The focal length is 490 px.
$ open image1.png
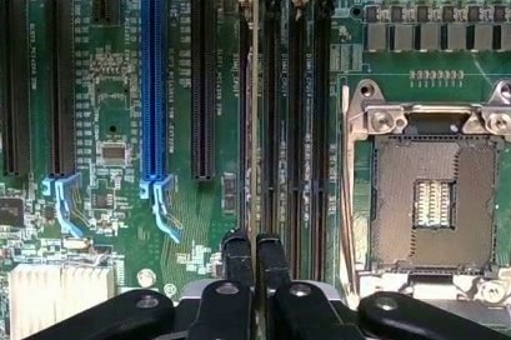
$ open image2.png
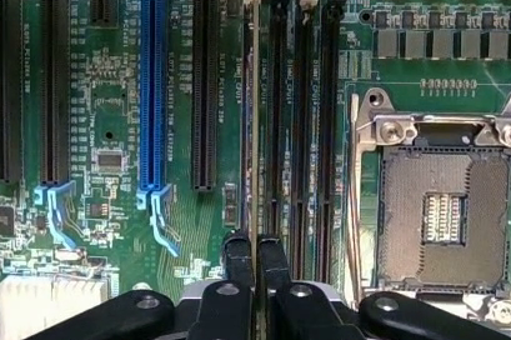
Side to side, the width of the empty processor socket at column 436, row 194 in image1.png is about 1.9 inches.
